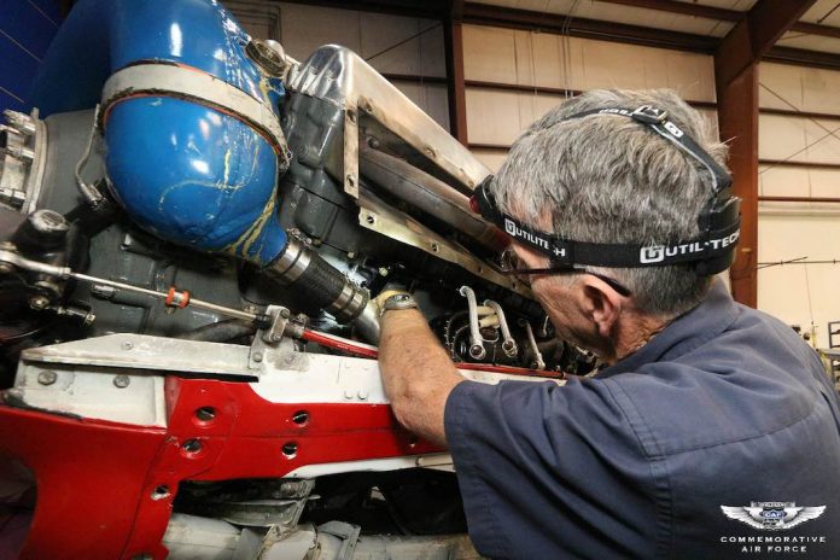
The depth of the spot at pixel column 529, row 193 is 597 mm.
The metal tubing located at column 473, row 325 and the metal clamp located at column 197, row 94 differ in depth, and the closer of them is the metal clamp.
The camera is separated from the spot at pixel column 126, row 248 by 710 mm.
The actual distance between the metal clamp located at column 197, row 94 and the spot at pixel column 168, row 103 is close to 32 mm.
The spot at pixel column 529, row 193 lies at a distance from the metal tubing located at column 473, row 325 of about 328 mm.
